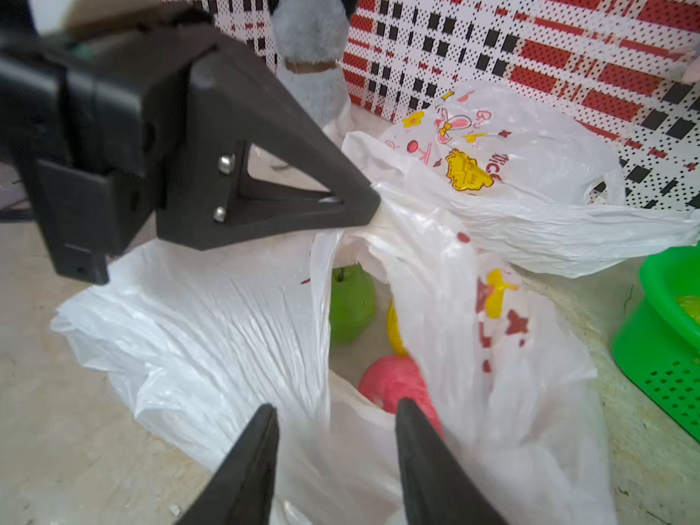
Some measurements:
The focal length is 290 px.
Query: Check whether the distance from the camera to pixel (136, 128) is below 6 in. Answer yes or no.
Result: Yes
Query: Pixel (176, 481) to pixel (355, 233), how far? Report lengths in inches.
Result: Approximately 8.2 in
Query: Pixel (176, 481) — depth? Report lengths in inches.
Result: Approximately 7.9 in
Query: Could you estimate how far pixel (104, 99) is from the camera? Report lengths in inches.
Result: Approximately 2.6 in
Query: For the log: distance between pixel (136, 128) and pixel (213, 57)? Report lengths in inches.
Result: Approximately 1.6 in
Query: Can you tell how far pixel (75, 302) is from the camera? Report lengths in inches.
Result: Approximately 4.6 in
